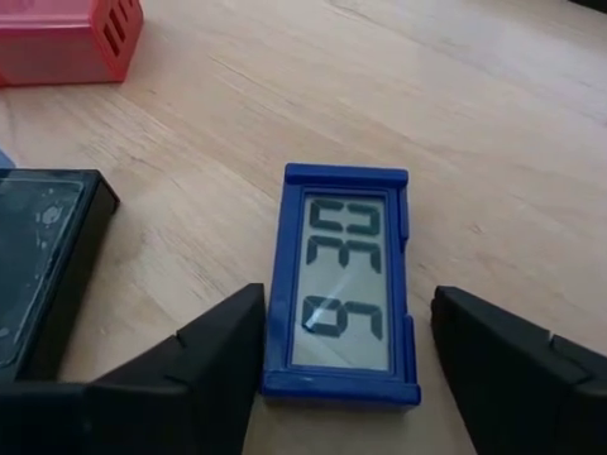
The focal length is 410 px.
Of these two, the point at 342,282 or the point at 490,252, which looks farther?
the point at 490,252

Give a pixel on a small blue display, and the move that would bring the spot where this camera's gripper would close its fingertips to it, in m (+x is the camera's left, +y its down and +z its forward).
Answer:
(345, 281), offset (0.002, -0.007, -0.020)

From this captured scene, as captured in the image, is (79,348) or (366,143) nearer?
(79,348)

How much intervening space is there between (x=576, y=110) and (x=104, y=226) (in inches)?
5.90

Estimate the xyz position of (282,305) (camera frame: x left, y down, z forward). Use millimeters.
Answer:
(4, 16, 86)

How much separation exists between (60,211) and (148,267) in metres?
0.025

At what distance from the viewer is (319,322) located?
0.085 meters

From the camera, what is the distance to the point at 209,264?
110 millimetres

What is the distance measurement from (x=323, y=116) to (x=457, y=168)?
0.045m

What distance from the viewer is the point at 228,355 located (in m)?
0.074

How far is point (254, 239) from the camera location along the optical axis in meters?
0.113

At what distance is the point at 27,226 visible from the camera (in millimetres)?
99

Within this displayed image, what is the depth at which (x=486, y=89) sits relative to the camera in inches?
5.34

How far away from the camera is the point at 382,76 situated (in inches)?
5.47

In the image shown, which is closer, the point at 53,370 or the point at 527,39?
the point at 53,370

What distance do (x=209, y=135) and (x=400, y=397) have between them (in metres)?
0.093

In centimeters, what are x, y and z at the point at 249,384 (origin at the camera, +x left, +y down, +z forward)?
(1.2, 3.5, 9.0)

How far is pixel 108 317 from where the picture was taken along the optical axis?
0.340 ft
